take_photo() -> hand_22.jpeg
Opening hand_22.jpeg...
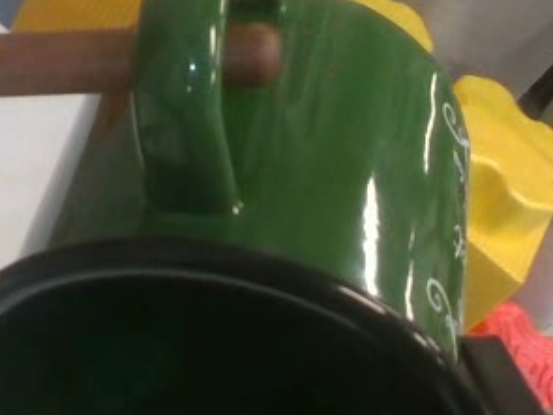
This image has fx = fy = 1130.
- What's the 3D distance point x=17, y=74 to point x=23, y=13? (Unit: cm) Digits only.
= 75.7
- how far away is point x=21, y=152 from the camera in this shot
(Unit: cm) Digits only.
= 54.1
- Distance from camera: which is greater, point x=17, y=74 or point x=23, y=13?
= point x=23, y=13
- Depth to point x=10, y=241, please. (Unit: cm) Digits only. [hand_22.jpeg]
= 50.6
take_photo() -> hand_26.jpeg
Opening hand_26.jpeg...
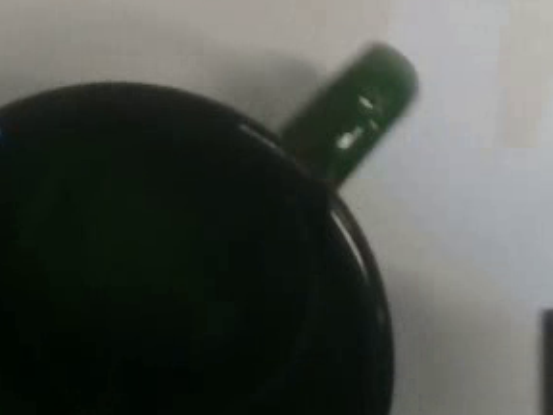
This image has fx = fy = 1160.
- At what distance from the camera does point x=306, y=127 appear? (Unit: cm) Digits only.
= 22.7
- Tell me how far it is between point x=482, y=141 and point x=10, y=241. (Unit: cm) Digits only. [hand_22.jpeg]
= 46.2
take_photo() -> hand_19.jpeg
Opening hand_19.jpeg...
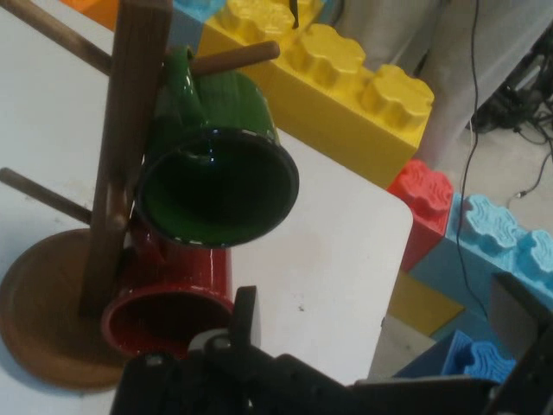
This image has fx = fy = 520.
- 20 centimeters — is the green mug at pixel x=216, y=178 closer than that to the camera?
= no
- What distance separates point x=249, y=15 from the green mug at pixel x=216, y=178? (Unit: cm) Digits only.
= 65.5
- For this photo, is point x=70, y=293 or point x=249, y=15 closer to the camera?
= point x=70, y=293
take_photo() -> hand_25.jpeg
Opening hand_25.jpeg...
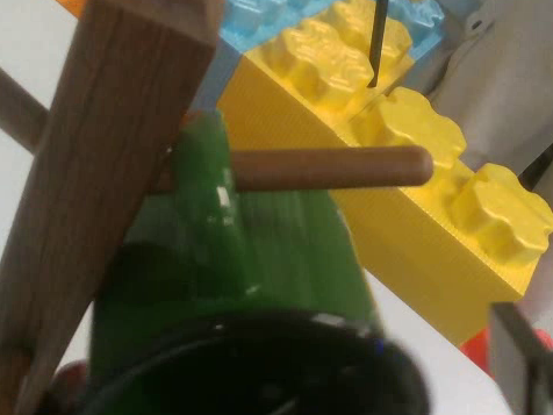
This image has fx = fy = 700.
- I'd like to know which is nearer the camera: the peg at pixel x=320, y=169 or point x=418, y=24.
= peg at pixel x=320, y=169
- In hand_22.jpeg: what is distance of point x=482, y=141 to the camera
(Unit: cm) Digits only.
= 87.1
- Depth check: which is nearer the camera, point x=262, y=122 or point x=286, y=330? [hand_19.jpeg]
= point x=262, y=122
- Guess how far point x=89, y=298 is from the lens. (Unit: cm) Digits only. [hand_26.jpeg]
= 21.4
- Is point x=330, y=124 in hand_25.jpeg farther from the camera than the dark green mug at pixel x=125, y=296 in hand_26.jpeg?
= yes
